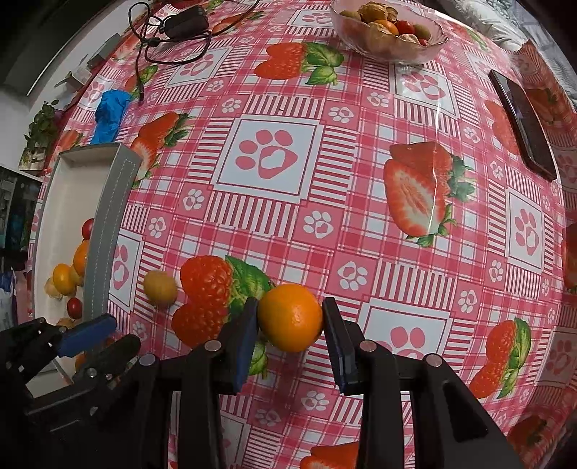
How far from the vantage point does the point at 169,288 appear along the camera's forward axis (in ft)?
0.472

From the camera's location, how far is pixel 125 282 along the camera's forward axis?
164 millimetres

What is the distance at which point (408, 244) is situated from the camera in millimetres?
136

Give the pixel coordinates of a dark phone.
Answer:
(523, 126)

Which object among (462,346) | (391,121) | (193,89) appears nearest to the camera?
(462,346)

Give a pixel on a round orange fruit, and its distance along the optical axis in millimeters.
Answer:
[289,325], 101 millimeters

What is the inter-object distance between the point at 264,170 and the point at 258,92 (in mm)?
86

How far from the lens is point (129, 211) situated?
0.569 ft

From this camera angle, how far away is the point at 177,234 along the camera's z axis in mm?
160

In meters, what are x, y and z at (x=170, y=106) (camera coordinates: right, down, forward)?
(-0.130, -0.153, 0.182)

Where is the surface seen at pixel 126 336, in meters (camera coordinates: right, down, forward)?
(-0.109, 0.060, 0.110)

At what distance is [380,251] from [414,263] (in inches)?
1.03

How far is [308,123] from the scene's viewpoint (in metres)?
0.156

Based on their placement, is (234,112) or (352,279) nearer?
(352,279)

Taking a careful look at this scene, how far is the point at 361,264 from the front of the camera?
0.140 m

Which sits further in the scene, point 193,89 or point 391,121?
point 193,89

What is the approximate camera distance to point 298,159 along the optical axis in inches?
6.04

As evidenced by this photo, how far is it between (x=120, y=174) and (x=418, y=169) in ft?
0.832

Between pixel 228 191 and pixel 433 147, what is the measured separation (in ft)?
0.548
